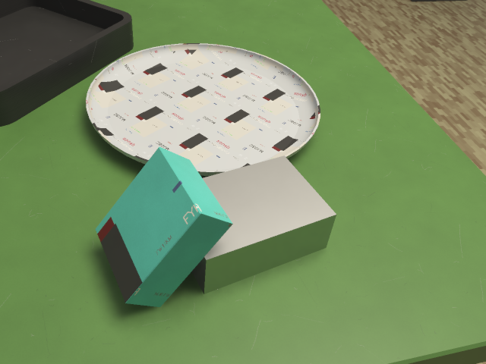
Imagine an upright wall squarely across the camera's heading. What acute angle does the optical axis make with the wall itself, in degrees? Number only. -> 48
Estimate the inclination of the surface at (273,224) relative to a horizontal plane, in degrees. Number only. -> 0
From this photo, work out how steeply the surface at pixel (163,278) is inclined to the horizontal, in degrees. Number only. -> 90
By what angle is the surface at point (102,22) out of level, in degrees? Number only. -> 90
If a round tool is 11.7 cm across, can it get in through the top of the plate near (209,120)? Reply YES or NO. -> YES
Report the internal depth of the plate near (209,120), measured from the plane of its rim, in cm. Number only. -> 1.3
